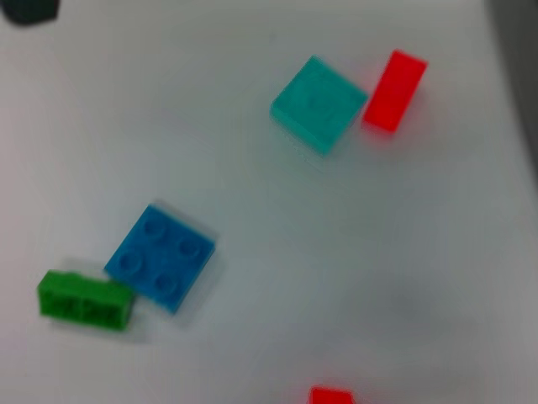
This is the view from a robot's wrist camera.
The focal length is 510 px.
**Find the true width of the blue block located at 161,257. Round it.**
About 0.03 metres.

**The green block located at 76,298, length end to end? Round it.**
About 0.03 metres.

**Determine whether the red block located at 404,71 is wider than 0.03 metres.**
No.

**Say how far the blue block located at 161,257 is from the red block located at 404,71. Round it.**
About 0.13 metres.

**Could you tell me how long the red block located at 404,71 is in the real world? Round it.**
About 0.03 metres.

